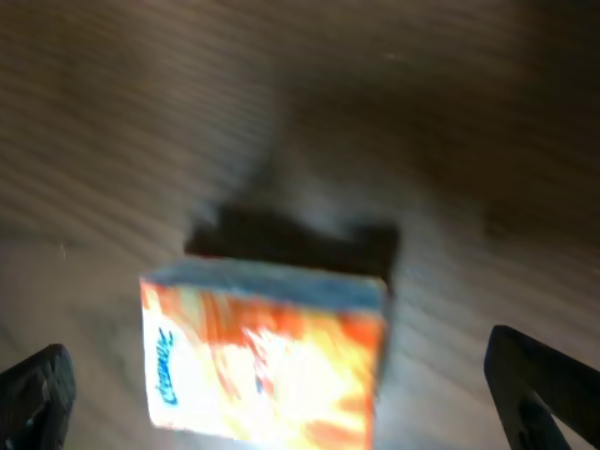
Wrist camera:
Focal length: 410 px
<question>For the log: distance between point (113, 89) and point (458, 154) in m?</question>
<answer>roughly 0.118 m</answer>
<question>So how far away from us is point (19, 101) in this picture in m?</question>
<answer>roughly 0.148 m</answer>
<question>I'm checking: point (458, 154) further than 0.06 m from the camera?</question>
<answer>yep</answer>
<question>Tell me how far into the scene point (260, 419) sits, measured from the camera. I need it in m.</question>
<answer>roughly 0.122 m</answer>
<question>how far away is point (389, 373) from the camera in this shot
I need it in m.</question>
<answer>roughly 0.143 m</answer>
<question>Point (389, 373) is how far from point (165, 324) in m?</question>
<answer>roughly 0.078 m</answer>
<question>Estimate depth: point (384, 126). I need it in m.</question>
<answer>roughly 0.126 m</answer>
